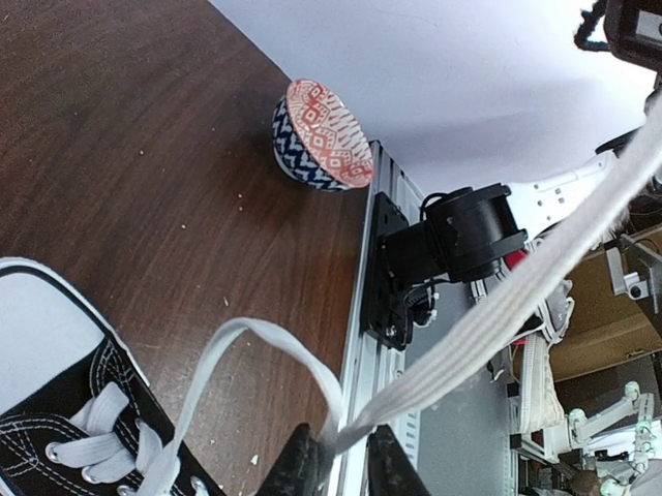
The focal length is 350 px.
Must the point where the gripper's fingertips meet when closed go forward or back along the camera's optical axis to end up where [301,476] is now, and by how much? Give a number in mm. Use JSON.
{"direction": "back", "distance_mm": 23}

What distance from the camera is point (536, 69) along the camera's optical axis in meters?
0.385

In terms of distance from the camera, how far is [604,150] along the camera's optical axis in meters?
0.334

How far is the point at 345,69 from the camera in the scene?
0.422 m

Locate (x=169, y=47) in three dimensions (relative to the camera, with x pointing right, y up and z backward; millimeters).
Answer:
(-152, 188, -246)

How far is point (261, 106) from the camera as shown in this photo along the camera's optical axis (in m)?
0.323

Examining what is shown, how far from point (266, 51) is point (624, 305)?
272.5 cm

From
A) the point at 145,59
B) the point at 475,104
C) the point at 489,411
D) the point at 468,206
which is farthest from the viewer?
the point at 489,411

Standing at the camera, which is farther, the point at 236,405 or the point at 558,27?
the point at 558,27

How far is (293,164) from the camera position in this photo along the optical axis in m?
0.277

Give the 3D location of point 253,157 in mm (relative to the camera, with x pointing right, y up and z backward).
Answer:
(-75, 89, -291)

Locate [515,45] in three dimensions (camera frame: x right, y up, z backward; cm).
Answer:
(23.5, 28.4, -36.5)

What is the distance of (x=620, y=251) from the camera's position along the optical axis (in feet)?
1.801

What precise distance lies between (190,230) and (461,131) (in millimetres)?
431

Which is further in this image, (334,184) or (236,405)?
(334,184)

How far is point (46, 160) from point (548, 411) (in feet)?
2.358

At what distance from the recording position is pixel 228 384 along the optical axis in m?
0.202

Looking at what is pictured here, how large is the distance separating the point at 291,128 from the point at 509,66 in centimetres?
34.4

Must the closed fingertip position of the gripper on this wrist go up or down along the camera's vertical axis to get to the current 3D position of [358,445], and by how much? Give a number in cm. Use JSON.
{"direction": "down", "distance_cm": 10.7}

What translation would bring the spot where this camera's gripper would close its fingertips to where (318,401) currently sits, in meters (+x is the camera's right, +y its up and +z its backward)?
(-0.018, -0.058, -0.162)

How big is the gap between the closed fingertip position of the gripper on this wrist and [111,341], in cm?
10.7

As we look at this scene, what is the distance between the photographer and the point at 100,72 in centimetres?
18.7

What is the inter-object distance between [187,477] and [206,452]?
0.065 meters

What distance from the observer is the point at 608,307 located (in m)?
2.016

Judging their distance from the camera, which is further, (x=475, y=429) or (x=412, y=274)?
(x=475, y=429)

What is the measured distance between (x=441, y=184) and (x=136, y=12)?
1.663 ft

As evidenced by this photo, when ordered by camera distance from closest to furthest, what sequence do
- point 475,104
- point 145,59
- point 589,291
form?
point 145,59 → point 475,104 → point 589,291
